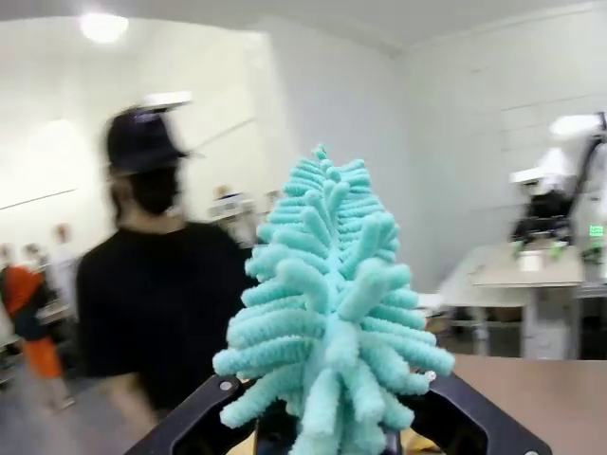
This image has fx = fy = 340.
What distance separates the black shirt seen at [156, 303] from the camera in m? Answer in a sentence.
The depth is 0.63 metres.

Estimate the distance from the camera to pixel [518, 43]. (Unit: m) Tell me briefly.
Around 2.36 metres.

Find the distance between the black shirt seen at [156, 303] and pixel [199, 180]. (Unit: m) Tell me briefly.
Roughly 4.81 metres in a straight line.

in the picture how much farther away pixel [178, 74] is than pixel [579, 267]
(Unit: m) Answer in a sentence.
My estimate is 3.11 metres.

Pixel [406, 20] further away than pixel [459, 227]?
No.

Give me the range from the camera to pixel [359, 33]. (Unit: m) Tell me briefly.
About 2.55 metres from the camera.

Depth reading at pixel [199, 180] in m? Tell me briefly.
Estimated at 5.15 metres.

